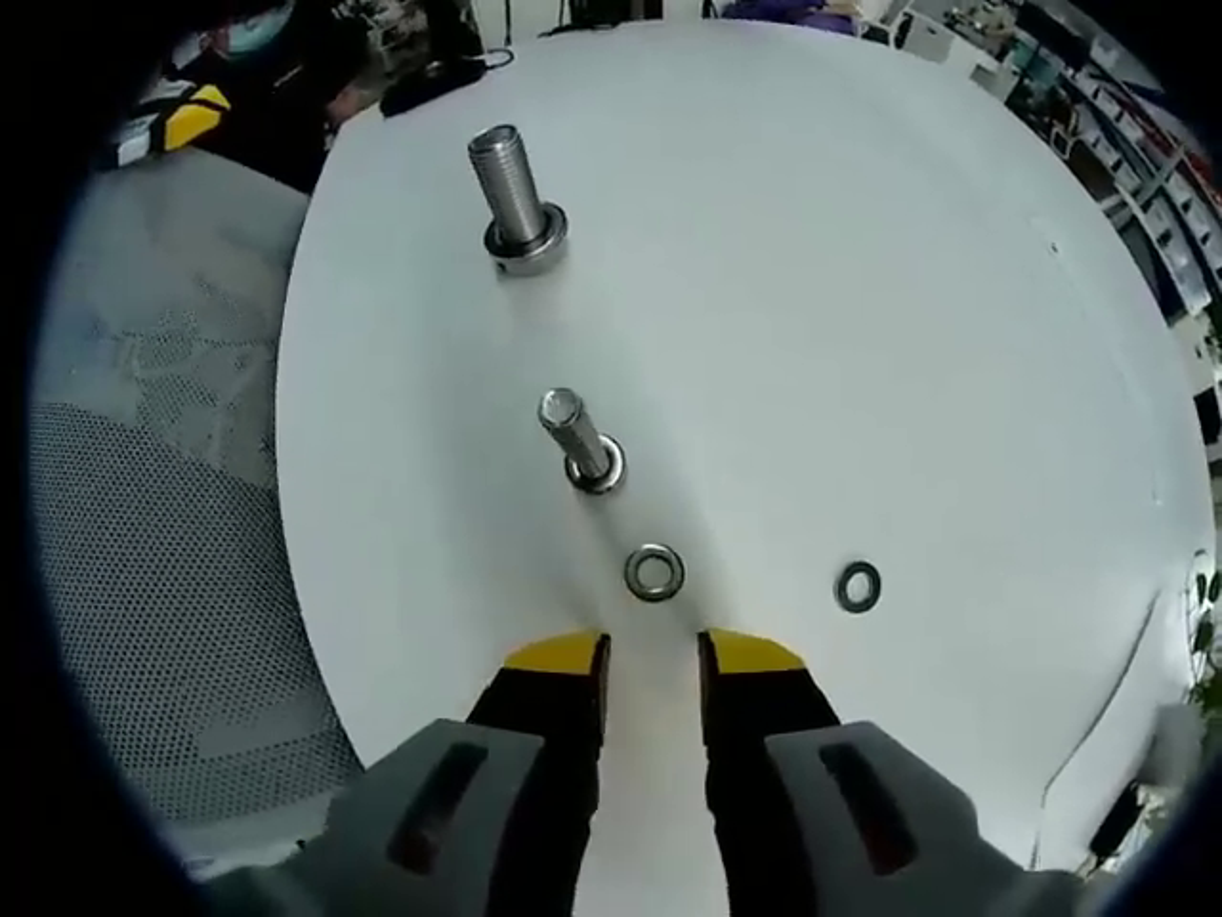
<question>How wide must the gripper open to fit around the small steel washer at (x=652, y=553), in millimeters?</question>
<answer>20 mm.</answer>
<question>Estimate the distance between the camera and the small steel washer at (x=652, y=553). (in millimeters)</question>
<answer>133 mm.</answer>
